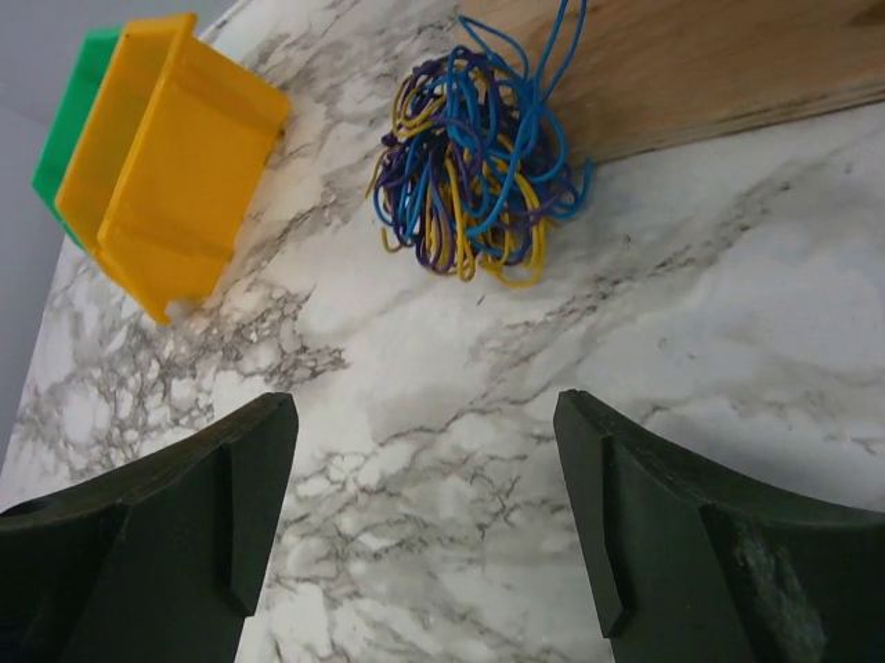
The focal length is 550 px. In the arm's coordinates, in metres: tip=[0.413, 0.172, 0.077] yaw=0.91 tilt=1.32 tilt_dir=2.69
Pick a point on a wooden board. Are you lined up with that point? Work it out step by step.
Wooden board: at (668, 72)
Where the gripper would land if lowered vertically: (534, 436)
Gap right in the picture ≈ 0.070 m
Gap up in the picture ≈ 0.110 m
Picture right, in the arm's axes = (cos(yaw), sin(yaw)) = (cos(0.91), sin(0.91)) = (0.614, 0.790)
Picture up, in the arm's axes = (-sin(yaw), cos(yaw)) = (-0.790, 0.614)
Move = gap right · picture right + gap up · picture up = 0.070 · (0.614, 0.790) + 0.110 · (-0.790, 0.614) = (-0.044, 0.123) m
Target = tip + move = (0.413, 0.172) + (-0.044, 0.123) = (0.369, 0.295) m
Length of the move = √((-0.044)² + 0.123²) = 0.131 m
Lined up (within 0.02 m)? 0.131 ≥ 0.02, so no
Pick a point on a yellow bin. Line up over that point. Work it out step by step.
Yellow bin: at (183, 127)
Where the gripper would land if lowered vertically: (534, 436)
Gap right in the picture ≈ -0.180 m
Gap up in the picture ≈ 0.196 m
Picture right, in the arm's axes = (cos(yaw), sin(yaw)) = (cos(0.91), sin(0.91)) = (0.614, 0.790)
Picture up, in the arm's axes = (-sin(yaw), cos(yaw)) = (-0.790, 0.614)
Move = gap right · picture right + gap up · picture up = -0.180 · (0.614, 0.790) + 0.196 · (-0.790, 0.614) = (-0.265, -0.022) m
Target = tip + move = (0.413, 0.172) + (-0.265, -0.022) = (0.148, 0.150) m
Length of the move = √((-0.265)² + (-0.022)²) = 0.266 m
Lined up before the move (within 0.02 m)? 0.266 ≥ 0.02, so no
